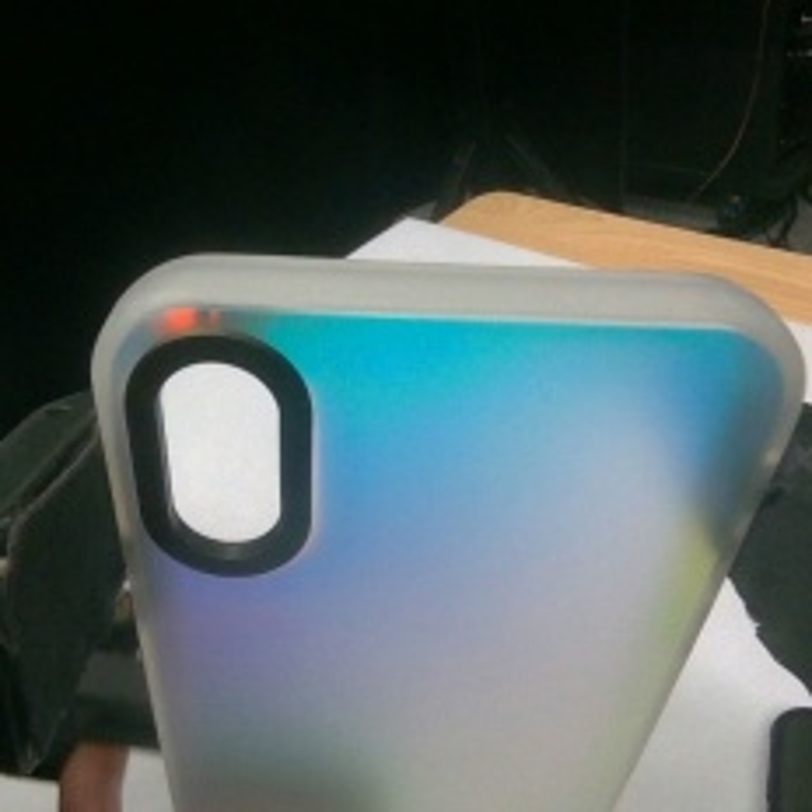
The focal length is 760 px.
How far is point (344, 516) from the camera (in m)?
0.08
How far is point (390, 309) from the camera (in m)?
0.07
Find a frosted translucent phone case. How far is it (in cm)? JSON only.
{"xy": [414, 659], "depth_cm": 9.2}
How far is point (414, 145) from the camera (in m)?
1.48
